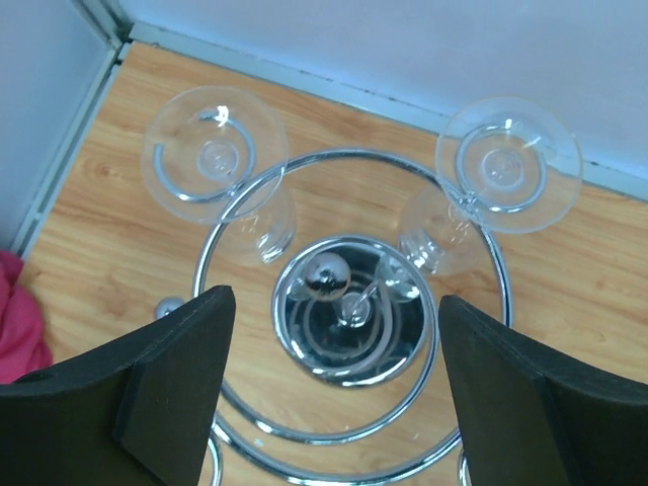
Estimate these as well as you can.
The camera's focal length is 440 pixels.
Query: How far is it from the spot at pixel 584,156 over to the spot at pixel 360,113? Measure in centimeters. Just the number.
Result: 24.0
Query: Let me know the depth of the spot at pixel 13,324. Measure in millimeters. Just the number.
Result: 407
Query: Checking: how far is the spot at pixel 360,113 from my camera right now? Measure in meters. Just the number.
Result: 0.468
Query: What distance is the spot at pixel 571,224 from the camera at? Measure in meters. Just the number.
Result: 0.434
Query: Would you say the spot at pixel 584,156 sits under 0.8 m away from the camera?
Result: yes
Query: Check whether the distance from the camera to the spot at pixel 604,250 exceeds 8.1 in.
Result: yes
